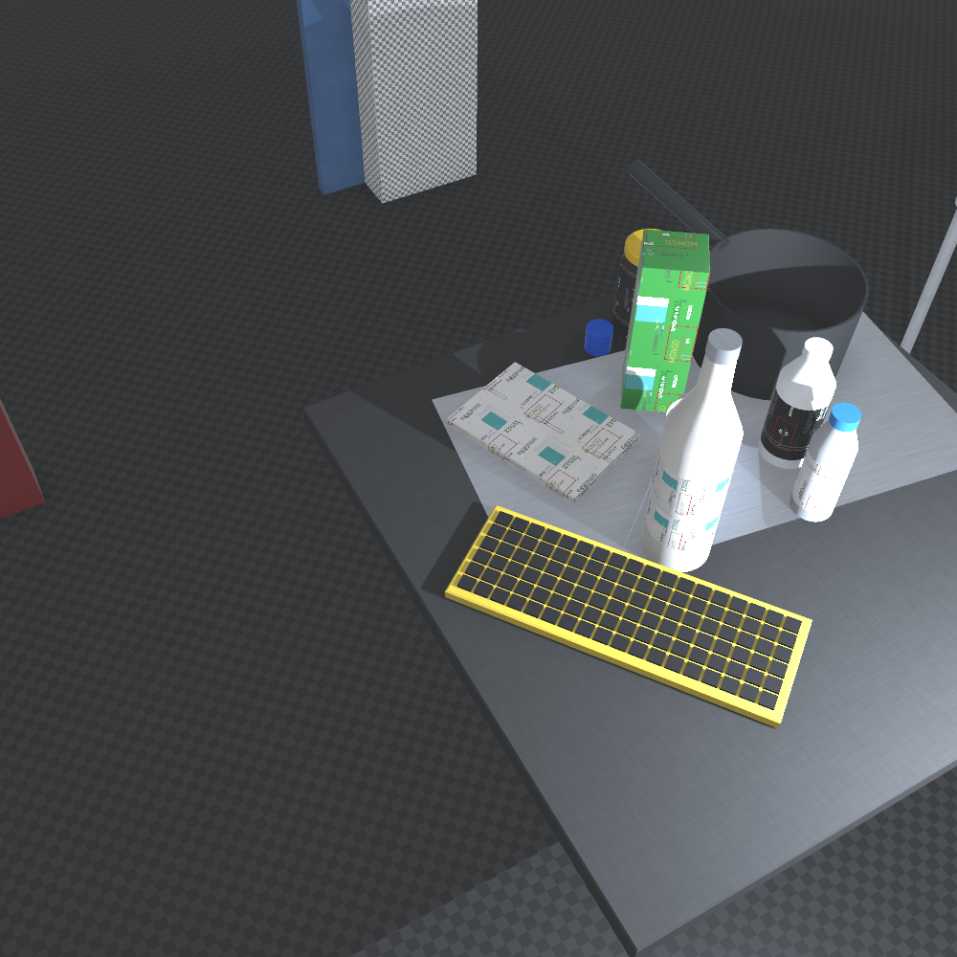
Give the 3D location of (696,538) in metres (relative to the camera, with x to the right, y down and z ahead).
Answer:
(0.226, 0.062, 1.108)

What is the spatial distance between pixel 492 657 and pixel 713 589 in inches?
9.63

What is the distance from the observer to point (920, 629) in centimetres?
110.8

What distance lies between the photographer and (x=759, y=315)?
56.02 inches

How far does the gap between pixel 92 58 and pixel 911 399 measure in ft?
10.348

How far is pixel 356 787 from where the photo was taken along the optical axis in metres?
1.893

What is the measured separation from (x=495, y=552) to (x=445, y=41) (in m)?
2.028

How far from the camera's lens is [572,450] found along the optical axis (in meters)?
1.254

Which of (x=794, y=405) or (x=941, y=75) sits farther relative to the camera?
(x=941, y=75)

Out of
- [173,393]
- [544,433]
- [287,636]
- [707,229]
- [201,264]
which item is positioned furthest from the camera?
[201,264]

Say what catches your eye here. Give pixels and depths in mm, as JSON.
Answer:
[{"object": "bottle", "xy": [695, 462], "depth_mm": 1019}, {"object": "cylinder", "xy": [598, 337], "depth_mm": 1348}]

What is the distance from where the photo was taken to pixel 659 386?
127.6 centimetres

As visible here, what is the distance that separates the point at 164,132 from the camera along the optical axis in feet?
10.709

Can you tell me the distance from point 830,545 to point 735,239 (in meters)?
0.424

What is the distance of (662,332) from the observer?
1.213 m

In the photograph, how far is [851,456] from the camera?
112.2 centimetres

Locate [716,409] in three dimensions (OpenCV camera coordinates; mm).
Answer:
(220, -64, 990)

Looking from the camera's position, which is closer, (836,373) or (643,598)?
(643,598)
